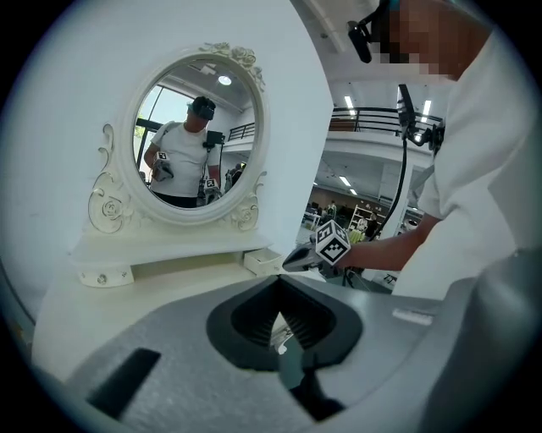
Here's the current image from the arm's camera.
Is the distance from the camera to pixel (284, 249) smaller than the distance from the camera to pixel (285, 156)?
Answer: no
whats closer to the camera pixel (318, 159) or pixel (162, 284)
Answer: pixel (162, 284)
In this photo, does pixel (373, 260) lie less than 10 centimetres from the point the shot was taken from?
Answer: no
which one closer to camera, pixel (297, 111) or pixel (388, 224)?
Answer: pixel (297, 111)
